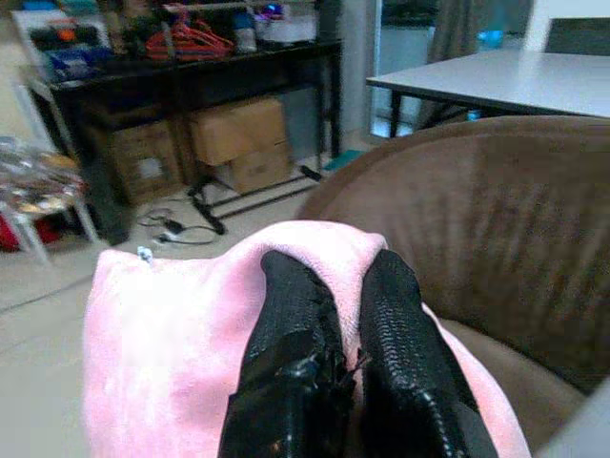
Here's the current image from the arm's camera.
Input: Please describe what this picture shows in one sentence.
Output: A black two-fingered gripper holds a piece of pink fabric in front of a rounded brown seat, with a light-topped table, cardboard boxes and a dark shelf of assorted items in the room behind.
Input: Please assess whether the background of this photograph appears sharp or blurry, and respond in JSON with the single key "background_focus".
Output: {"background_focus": "blurry"}
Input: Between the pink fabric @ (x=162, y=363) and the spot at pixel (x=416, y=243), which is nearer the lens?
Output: pink fabric @ (x=162, y=363)
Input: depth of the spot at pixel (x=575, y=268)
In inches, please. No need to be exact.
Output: 22
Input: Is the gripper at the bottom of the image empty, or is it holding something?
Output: Holding something
